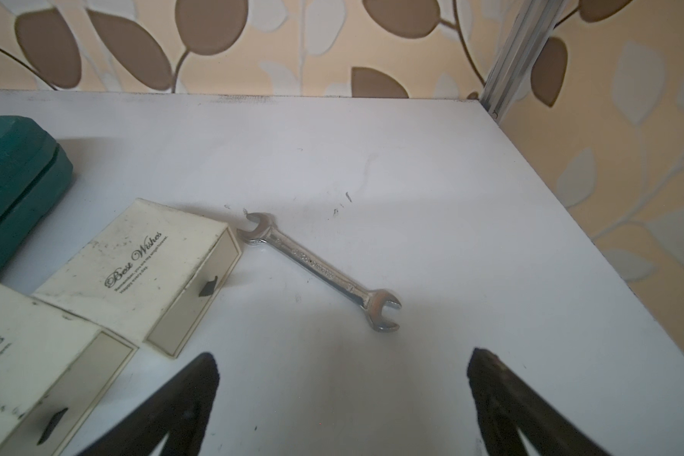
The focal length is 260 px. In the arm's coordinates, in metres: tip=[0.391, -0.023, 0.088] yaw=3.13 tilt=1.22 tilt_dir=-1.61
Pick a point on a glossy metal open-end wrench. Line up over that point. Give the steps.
Glossy metal open-end wrench: at (316, 269)
Where the gripper would land: (330, 409)
Error right in the image ≈ -0.013 m
Error up in the image ≈ 0.084 m
Image right, in the arm's axes = (cos(yaw), sin(yaw)) = (cos(3.13), sin(3.13)) = (-1.000, 0.012)
Image up, in the arm's axes = (-sin(yaw), cos(yaw)) = (-0.012, -1.000)
Move = error right × image right + error up × image up = -0.013 × (-1.000, 0.012) + 0.084 × (-0.012, -1.000) = (0.012, -0.084) m
Target = tip + move = (0.391, -0.023) + (0.012, -0.084) = (0.403, -0.107) m
Length of the move = √(0.012² + (-0.084)²) = 0.085 m
Lined up already (within 0.02 m)? 0.085 ≥ 0.02, so no
